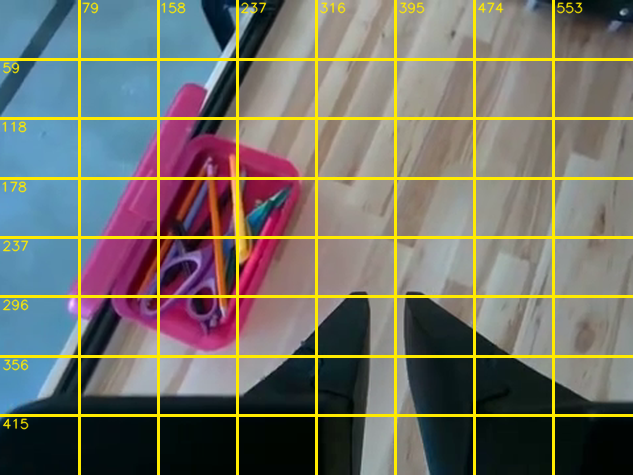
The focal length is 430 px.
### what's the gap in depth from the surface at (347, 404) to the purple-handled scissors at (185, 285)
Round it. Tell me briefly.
40 cm more distance.

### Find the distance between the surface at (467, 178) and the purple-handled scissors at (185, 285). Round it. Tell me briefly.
About 34 cm, straight-line.

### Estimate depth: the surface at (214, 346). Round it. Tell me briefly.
Looks like 44 cm.

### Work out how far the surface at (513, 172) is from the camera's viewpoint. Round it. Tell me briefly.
Close to 48 cm.

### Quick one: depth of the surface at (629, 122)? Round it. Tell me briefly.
The camera is 48 cm from the surface at (629, 122).

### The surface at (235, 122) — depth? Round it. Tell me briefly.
54 cm, roughly.

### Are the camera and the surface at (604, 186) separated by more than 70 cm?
No.

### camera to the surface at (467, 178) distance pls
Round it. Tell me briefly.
The depth is 48 cm.

